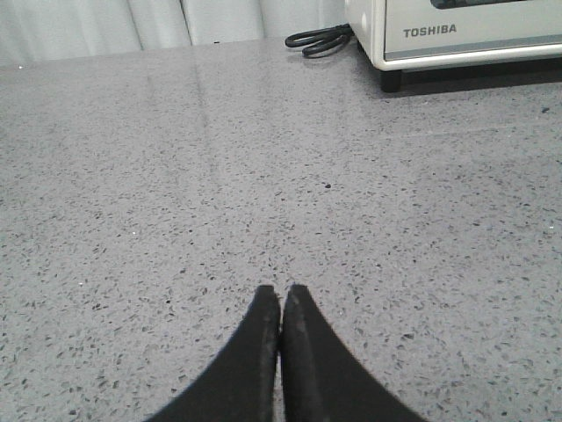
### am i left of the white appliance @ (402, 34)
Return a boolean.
true

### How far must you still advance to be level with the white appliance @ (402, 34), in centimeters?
27.3 centimeters in the pointing direction.

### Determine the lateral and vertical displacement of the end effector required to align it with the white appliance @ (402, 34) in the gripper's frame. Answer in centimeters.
Go 10.1 centimeters to the right and 6.9 centimeters up.

